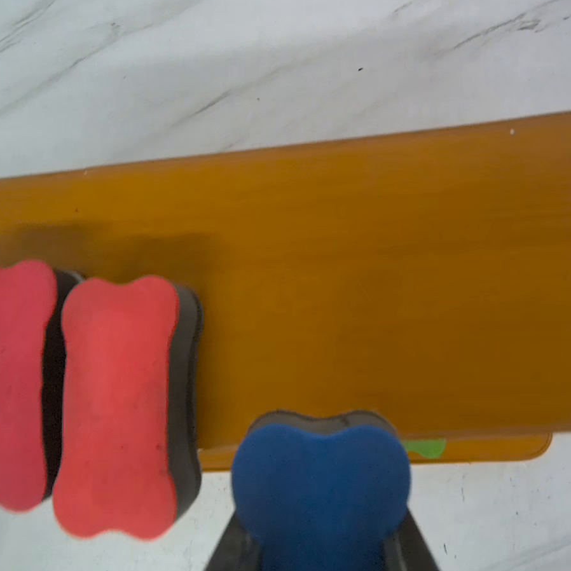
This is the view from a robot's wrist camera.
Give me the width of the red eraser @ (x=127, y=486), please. roughly 3.8 cm
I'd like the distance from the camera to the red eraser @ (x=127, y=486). roughly 12.5 cm
